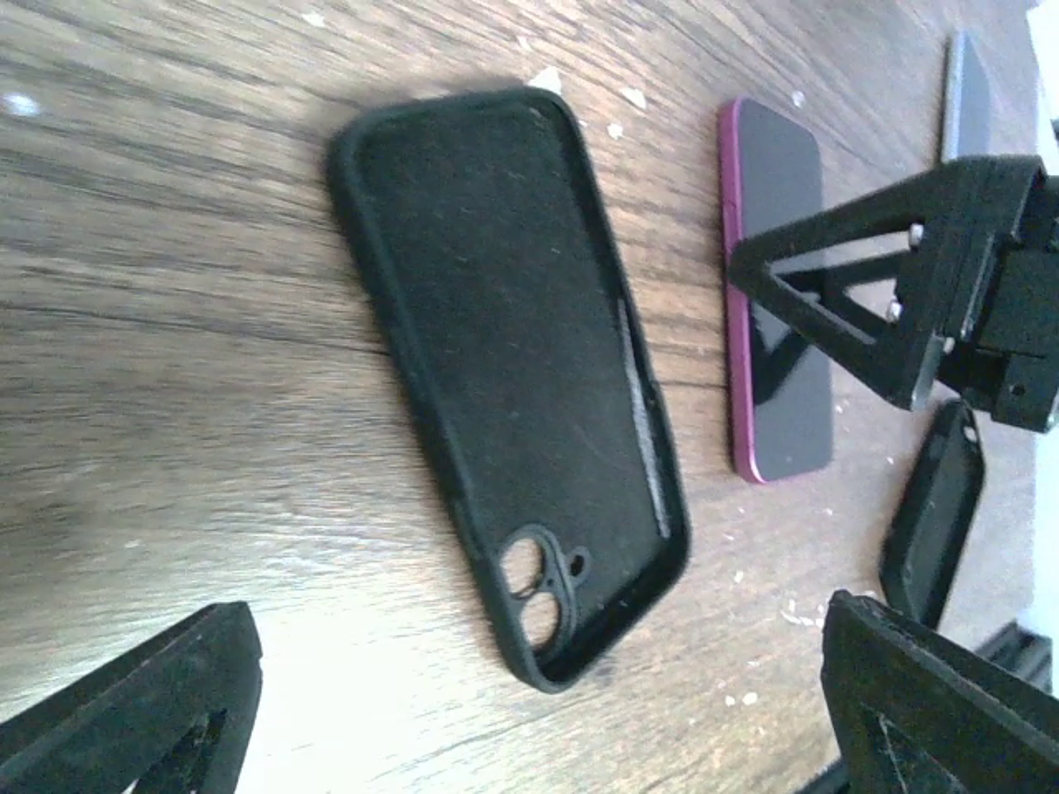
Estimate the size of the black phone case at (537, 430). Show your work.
Real span ≈ 15.5 cm
Endpoints: (435, 100), (606, 649)
Apparent span = √((606 - 435)² + (649 - 100)²) = 575 px
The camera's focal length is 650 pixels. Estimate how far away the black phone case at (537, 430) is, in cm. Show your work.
Depth = focal length · real span / apparent span = 650 · 15.5 / 575 = 17.5 cm
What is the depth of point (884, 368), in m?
0.181
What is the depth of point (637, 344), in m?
0.201
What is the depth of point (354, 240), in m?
0.141
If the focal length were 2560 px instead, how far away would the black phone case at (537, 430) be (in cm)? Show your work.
Depth = focal length · real span / apparent span = 2560 · 15.5 / 575 = 69.0 cm
